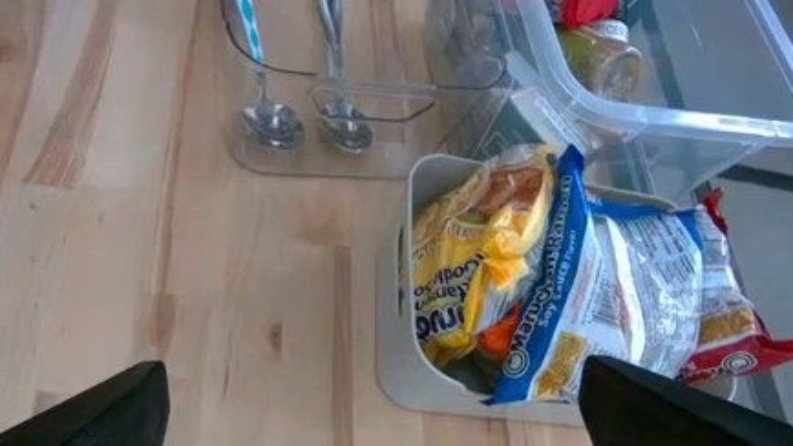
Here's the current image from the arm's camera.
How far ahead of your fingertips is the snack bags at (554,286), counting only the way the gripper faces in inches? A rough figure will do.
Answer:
7
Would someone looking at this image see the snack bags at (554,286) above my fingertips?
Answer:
yes
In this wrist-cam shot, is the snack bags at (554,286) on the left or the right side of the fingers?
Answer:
right
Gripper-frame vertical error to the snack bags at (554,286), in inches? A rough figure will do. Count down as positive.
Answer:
2
